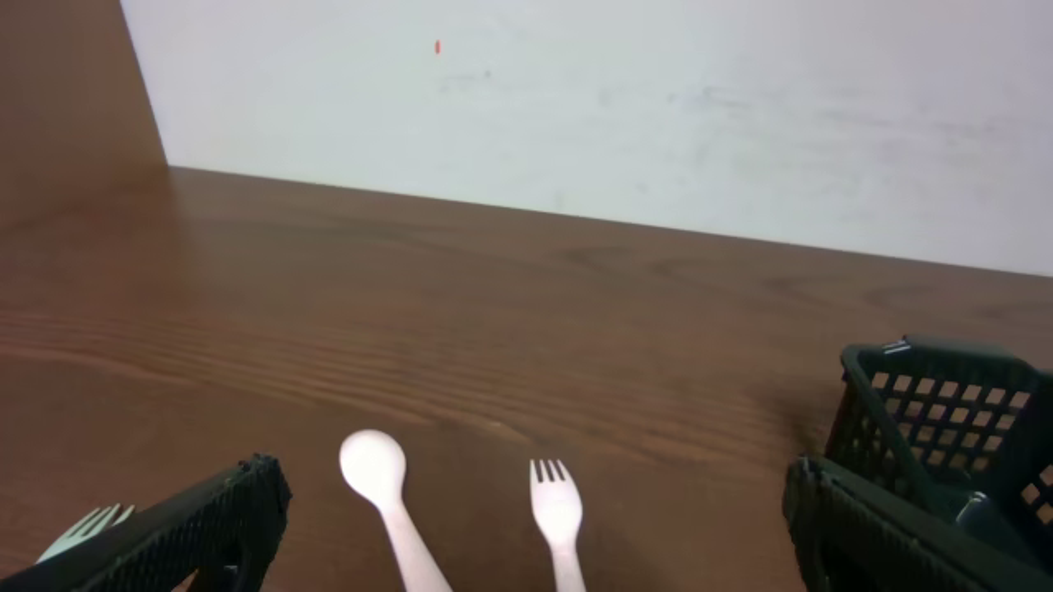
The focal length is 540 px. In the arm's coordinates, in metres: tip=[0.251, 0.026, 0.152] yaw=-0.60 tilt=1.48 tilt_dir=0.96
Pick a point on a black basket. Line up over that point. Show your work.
Black basket: at (938, 410)
Going straight down, the gripper lands: below the image
Gap right in the image ≈ 0.242 m
Gap up in the image ≈ 0.160 m
Image right, in the arm's axes = (cos(yaw), sin(yaw)) = (cos(-0.60), sin(-0.60)) = (0.825, -0.565)
Image up, in the arm's axes = (-sin(yaw), cos(yaw)) = (0.565, 0.825)
Move = gap right × image right + gap up × image up = 0.242 × (0.825, -0.565) + 0.160 × (0.565, 0.825) = (0.290, -0.005) m
Target = tip + move = (0.251, 0.026) + (0.290, -0.005) = (0.541, 0.021) m
Length of the move = √(0.290² + (-0.005)²) = 0.290 m
Lined up before the move (within 0.02 m)? 0.290 ≥ 0.02, so no
